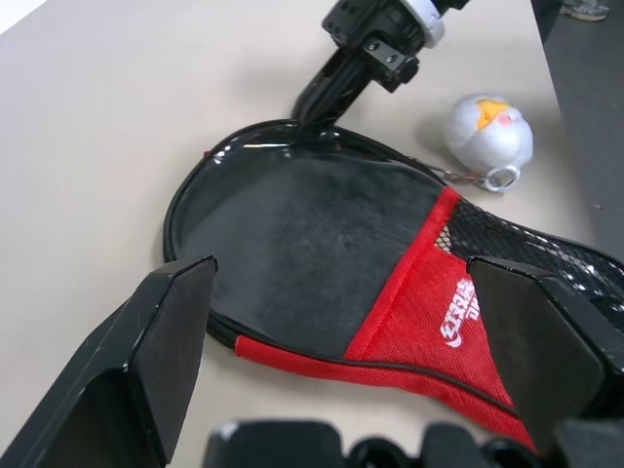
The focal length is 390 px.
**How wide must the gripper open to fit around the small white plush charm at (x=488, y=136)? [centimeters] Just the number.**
6.3

